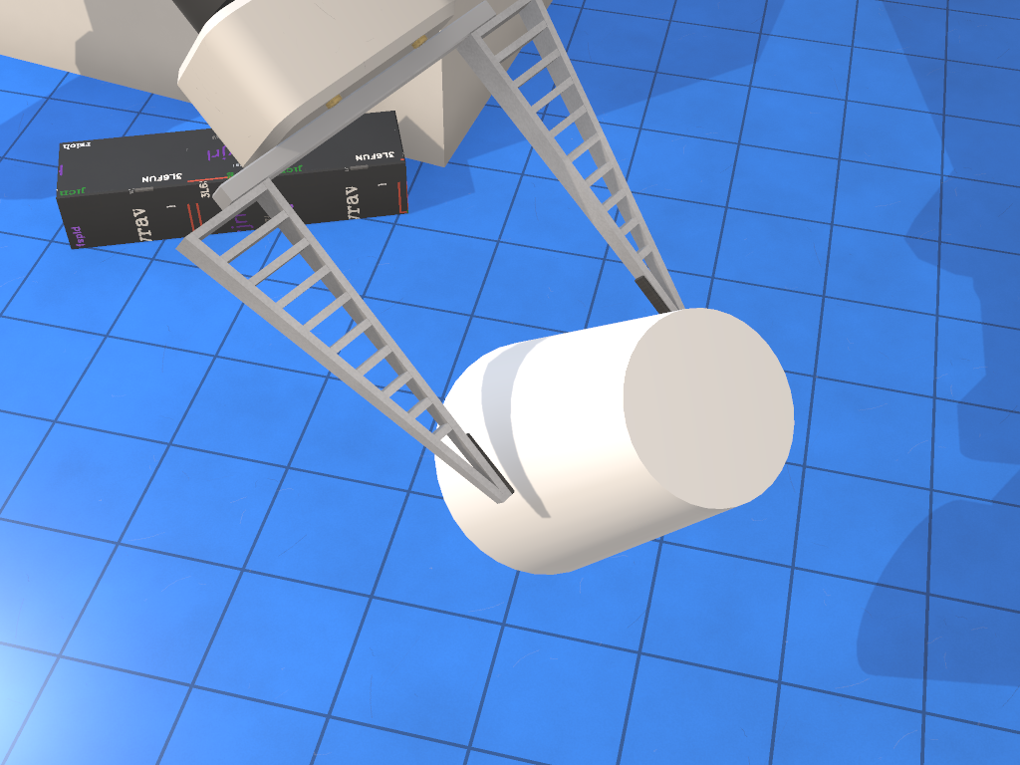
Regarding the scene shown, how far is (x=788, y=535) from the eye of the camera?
24.46 inches

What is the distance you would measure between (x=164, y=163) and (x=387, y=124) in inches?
4.87

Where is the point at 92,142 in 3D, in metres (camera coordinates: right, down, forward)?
(-0.229, -0.131, 0.745)

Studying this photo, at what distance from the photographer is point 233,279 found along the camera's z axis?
0.368 metres

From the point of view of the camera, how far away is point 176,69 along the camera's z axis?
2.676 ft

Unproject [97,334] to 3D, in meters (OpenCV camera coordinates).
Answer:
(-0.212, -0.025, 0.700)

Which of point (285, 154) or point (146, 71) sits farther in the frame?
point (146, 71)

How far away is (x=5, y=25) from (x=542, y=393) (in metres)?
0.594

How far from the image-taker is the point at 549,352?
1.344 ft

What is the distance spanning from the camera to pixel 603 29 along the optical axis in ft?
2.922

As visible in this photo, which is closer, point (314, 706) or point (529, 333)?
point (314, 706)

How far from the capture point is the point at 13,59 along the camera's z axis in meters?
0.859

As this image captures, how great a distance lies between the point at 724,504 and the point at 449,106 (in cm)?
45.6

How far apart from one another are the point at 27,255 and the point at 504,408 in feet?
1.394

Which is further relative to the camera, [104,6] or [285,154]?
[104,6]

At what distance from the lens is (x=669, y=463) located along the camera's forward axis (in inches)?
14.29

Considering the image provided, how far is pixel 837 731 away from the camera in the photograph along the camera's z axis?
0.556m
